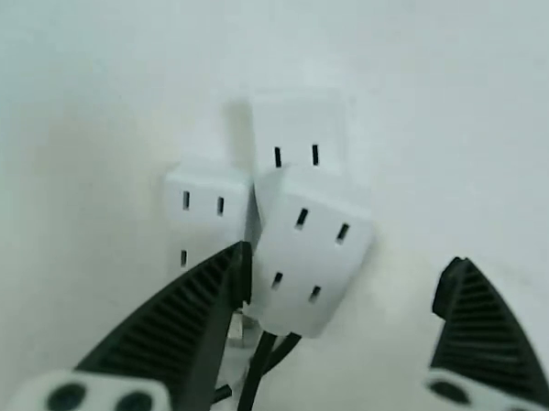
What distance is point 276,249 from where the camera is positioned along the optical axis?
0.435 feet

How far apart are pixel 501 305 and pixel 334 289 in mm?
50

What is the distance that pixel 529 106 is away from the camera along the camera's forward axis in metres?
0.135

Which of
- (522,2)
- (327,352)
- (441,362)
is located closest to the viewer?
(441,362)

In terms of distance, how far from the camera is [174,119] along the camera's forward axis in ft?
0.521

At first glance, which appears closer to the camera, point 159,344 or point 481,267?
point 159,344

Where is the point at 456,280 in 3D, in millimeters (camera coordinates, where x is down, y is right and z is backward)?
(20, 48, -109)

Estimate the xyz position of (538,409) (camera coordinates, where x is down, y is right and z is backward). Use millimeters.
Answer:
(35, 46, -71)

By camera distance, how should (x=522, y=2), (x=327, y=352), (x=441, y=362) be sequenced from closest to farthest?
(x=441, y=362), (x=522, y=2), (x=327, y=352)

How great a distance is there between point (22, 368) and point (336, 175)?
180 millimetres

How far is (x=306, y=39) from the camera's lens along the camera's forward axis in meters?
0.143

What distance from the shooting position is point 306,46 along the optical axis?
14.4 centimetres

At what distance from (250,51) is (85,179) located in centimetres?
8.6

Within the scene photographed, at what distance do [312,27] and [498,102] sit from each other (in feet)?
0.219

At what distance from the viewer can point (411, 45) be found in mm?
138

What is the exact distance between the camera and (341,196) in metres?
0.129

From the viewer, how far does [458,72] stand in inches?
5.41

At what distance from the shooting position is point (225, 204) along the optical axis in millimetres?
143

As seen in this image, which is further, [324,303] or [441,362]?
[324,303]

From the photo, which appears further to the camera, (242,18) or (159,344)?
(242,18)

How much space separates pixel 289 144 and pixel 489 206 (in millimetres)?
74

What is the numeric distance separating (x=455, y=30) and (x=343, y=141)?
0.050m

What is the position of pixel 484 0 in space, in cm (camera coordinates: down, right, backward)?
(-6.5, 6.7, -13.1)
